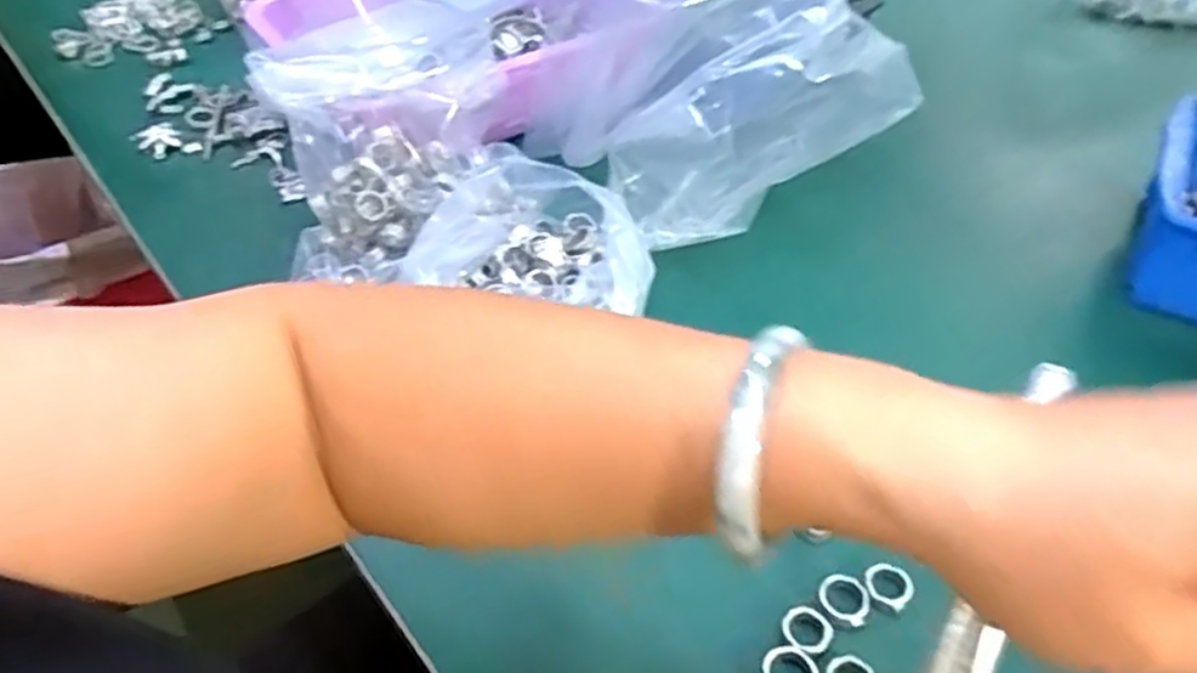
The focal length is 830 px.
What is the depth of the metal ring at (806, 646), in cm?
36.4
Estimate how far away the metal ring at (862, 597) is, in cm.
37.5
